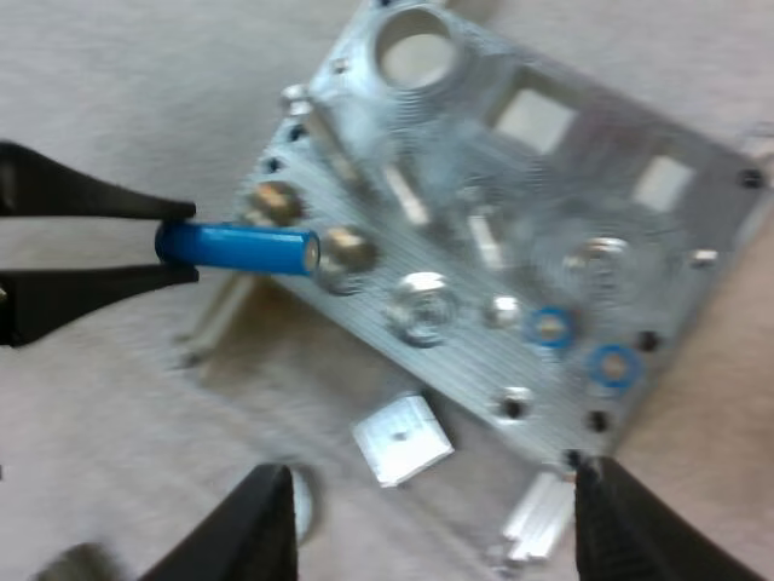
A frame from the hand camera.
(1) Any idea how wide the blue cylinder at 264,251 is?
Solution: It's about 1.7 centimetres across.
(2) The length of the blue cylinder at 264,251 is what?
Solution: About 6.5 centimetres.
(3) Which is nearer to us in this shot, the blue cylinder at 264,251 or the metal plate at 530,265?
Solution: The blue cylinder, it seems.
(4) I'd like to know the distance between the metal plate at 530,265 and the blue cylinder at 264,251.
Solution: Somewhere around 15.0 centimetres.
